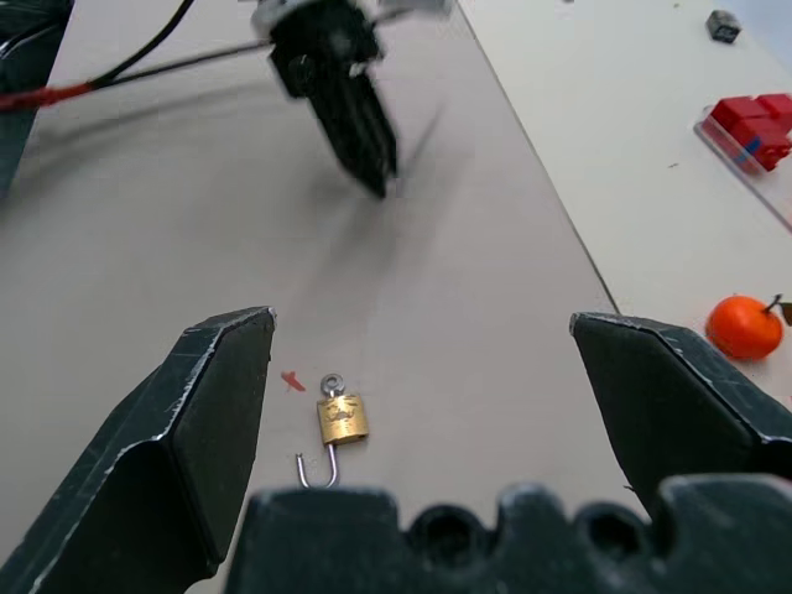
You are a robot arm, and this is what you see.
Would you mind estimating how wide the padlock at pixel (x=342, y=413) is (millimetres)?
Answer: 23
